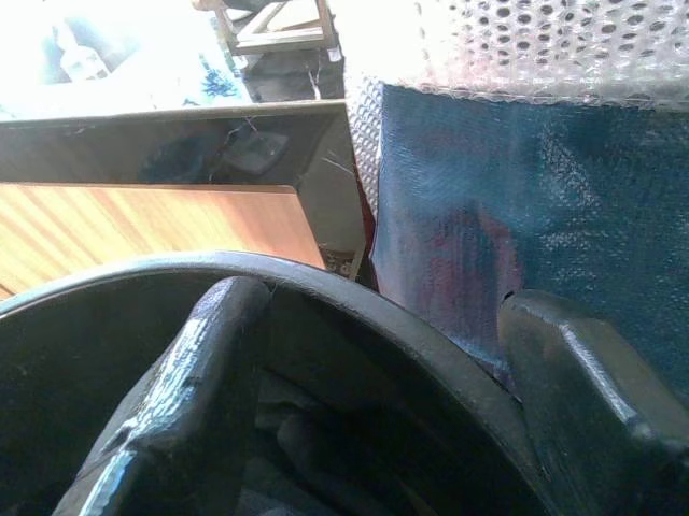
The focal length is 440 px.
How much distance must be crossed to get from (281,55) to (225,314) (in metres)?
0.382

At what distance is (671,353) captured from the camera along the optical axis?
24.5 centimetres

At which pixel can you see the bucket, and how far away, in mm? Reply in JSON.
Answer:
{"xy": [355, 305], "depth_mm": 111}

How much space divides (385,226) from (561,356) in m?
0.284

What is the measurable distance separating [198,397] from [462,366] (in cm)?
5.5

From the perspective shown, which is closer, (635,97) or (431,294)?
(635,97)

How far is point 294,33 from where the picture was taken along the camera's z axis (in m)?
0.389

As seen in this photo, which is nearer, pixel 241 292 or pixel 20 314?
pixel 241 292

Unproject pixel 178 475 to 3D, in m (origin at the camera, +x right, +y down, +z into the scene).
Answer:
(-0.022, 0.028, 0.057)

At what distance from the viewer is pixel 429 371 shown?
9.5 cm

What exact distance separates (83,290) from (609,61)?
0.206 metres

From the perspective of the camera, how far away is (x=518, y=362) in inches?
3.75

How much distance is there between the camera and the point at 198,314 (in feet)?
0.252

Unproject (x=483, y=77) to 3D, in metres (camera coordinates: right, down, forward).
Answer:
(0.057, -0.075, 0.182)

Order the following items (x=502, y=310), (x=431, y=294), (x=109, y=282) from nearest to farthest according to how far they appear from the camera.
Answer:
1. (x=502, y=310)
2. (x=109, y=282)
3. (x=431, y=294)

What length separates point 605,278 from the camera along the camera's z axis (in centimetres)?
23.3

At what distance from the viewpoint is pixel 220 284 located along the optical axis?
0.094 m

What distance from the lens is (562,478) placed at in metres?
0.073

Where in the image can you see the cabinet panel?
(141, 232)
